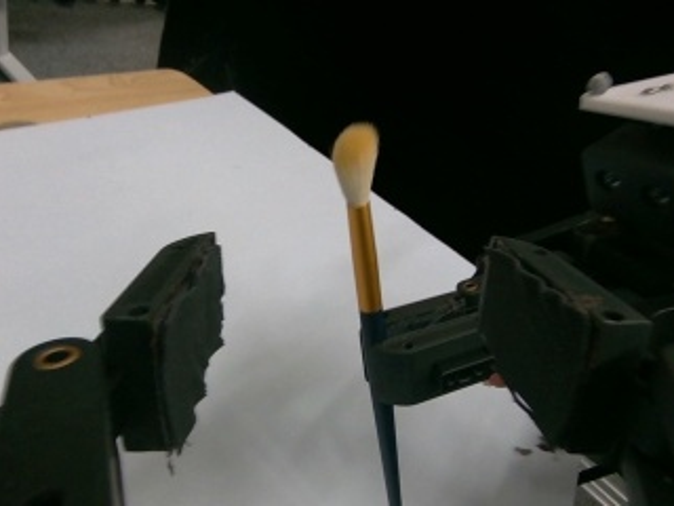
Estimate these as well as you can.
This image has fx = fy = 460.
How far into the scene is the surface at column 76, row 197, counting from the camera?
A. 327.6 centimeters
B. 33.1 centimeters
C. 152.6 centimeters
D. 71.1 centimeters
B. 33.1 centimeters
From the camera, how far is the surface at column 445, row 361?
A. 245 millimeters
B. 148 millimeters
B. 148 millimeters
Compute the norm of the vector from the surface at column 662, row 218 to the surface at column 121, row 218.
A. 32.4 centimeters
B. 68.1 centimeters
A. 32.4 centimeters
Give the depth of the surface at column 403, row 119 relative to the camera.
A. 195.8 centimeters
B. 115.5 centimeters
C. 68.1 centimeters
B. 115.5 centimeters
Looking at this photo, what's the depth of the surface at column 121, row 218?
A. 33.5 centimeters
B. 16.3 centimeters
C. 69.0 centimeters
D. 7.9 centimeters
A. 33.5 centimeters
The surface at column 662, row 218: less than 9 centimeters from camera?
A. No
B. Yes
A. No
